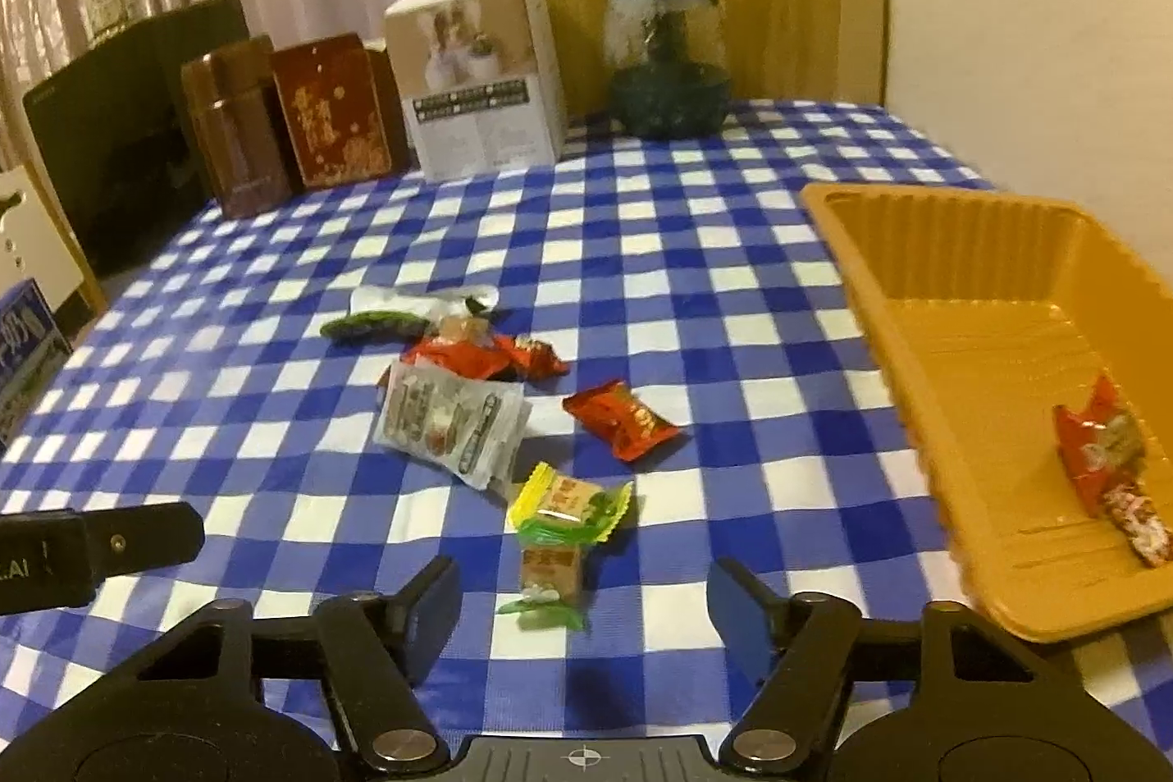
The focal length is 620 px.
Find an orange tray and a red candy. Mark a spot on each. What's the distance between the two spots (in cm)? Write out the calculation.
Orange tray: pixel (897, 346), depth ≈ 20.4 cm
Red candy: pixel (620, 420), depth ≈ 26.7 cm
Offset in the image plane ≈ 10.3 cm
Depth offset = 26.7 - 20.4 = 6.3 cm
Distance = √(offset in the image plane² + depth offset²) = √(10.3² + 6.3²) = 12.1 cm
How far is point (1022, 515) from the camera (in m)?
0.21
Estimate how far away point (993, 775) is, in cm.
4.5
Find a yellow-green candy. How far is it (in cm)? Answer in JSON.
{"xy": [569, 502], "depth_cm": 24.0}
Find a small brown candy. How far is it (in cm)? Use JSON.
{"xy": [550, 576], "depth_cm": 21.6}
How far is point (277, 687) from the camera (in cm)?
18.6
